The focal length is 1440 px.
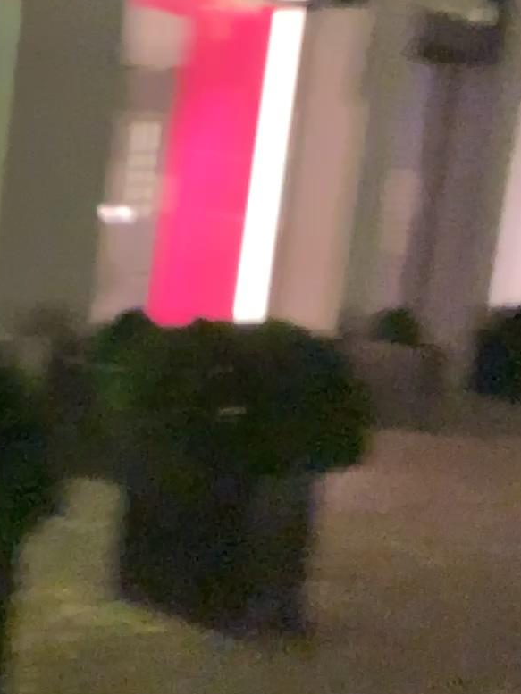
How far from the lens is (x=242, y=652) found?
167 inches

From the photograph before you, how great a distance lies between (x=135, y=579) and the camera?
4694mm

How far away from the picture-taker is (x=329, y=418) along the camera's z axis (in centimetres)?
445

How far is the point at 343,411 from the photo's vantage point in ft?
14.7

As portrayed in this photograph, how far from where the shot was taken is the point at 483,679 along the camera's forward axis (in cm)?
432
